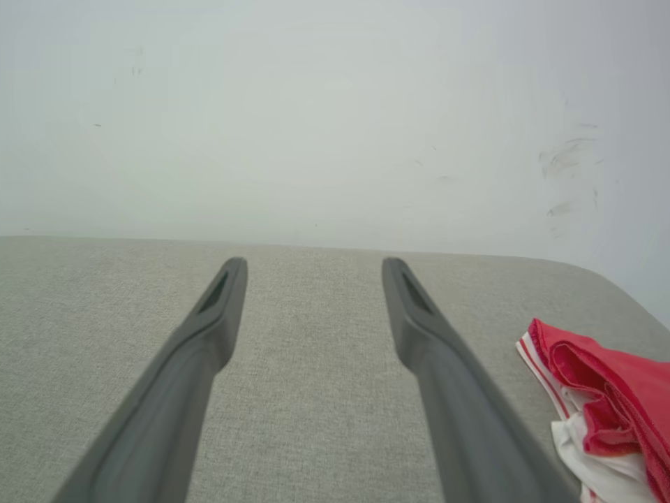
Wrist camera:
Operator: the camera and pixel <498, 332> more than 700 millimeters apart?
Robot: No
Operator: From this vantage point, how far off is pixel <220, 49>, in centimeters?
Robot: 55.3
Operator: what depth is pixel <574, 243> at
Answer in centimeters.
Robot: 64.8
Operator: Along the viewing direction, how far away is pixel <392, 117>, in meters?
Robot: 0.582
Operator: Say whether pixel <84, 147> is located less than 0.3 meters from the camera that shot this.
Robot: No
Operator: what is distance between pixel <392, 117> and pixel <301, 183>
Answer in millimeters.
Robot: 197
